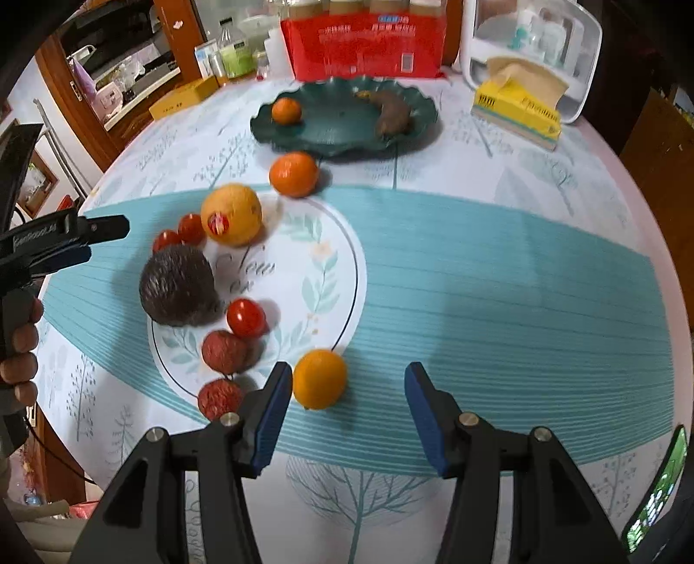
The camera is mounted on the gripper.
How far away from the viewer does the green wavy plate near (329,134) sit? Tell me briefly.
The depth of the green wavy plate near (329,134) is 27.3 centimeters.
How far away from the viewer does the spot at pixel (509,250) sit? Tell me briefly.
The depth of the spot at pixel (509,250) is 19.5 centimeters.
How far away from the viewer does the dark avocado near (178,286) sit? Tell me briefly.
The depth of the dark avocado near (178,286) is 15.0 centimeters.
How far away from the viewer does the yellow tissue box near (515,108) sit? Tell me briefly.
The depth of the yellow tissue box near (515,108) is 24.0 centimeters.
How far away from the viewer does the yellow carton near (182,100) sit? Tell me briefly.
The depth of the yellow carton near (182,100) is 41.5 centimeters.
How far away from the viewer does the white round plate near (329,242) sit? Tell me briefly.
The depth of the white round plate near (329,242) is 21.1 centimeters.
